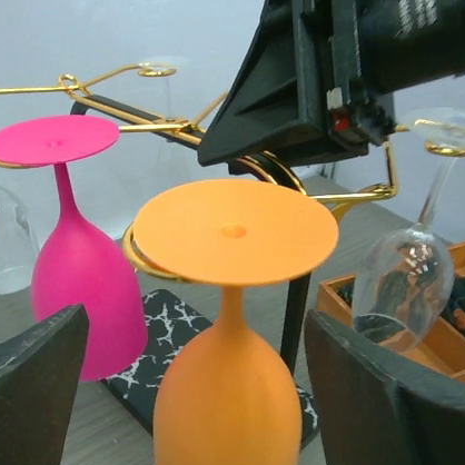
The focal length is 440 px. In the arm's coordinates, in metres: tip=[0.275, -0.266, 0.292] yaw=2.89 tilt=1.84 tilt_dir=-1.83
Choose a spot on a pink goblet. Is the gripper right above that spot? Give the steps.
Pink goblet: pixel (83, 268)
Going straight down, the gripper lands at: (195, 317)
Gap right in the picture ≈ -0.072 m
Gap up in the picture ≈ 0.116 m
Picture right, in the arm's axes = (cos(yaw), sin(yaw)) = (cos(2.89), sin(2.89)) = (-0.969, 0.249)
Picture up, in the arm's axes = (-sin(yaw), cos(yaw)) = (-0.249, -0.969)
Move = gap right × picture right + gap up × picture up = -0.072 × (-0.969, 0.249) + 0.116 × (-0.249, -0.969) = (0.041, -0.130) m
Target = tip + move = (0.275, -0.266) + (0.041, -0.130) = (0.316, -0.396) m
Distance to move = √(0.041² + (-0.130)²) = 0.136 m
Lined up (within 0.02 m)? 0.136 ≥ 0.02, so no
